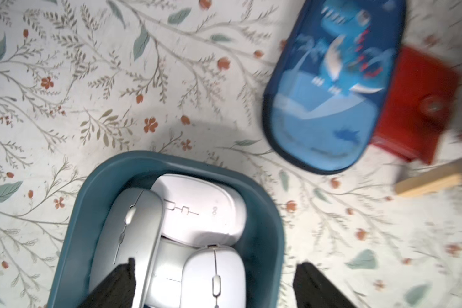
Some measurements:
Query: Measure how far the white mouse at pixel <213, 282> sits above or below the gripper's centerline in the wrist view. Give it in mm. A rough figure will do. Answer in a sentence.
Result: In the wrist view, the vertical jog that puts the tool tip in line with the white mouse at pixel <213, 282> is 74 millimetres down.
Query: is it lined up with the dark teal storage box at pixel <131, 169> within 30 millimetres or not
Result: Nope.
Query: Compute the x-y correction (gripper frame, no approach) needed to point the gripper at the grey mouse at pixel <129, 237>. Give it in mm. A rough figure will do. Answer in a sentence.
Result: The alignment correction needed for the grey mouse at pixel <129, 237> in the tool frame is 69 millimetres left and 50 millimetres down.
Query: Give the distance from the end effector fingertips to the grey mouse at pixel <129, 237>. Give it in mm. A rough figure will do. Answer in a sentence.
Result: From the end effector fingertips to the grey mouse at pixel <129, 237> it is 108 millimetres.
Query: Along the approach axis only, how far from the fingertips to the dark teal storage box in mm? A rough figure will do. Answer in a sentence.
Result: Along the tool axis, the dark teal storage box sits beyond the tool tip by 100 millimetres.
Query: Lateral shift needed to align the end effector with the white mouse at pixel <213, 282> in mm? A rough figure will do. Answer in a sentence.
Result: The left/right gap between the gripper fingers and the white mouse at pixel <213, 282> measures 1 millimetre to the right.
